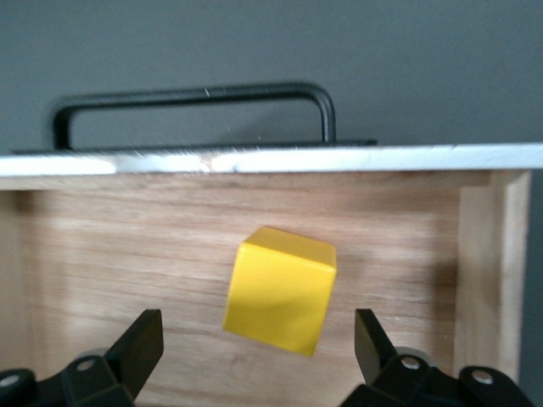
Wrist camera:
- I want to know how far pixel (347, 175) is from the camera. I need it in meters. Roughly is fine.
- About 0.17 m from the camera.
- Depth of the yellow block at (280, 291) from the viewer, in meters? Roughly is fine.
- 0.17 m from the camera.
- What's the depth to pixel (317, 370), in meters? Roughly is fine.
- That's 0.23 m.
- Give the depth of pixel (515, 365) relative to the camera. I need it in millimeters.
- Estimated at 160 mm.
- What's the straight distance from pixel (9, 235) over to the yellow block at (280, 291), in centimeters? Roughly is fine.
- Around 21 cm, point to point.
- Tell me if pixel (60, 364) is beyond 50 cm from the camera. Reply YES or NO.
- NO
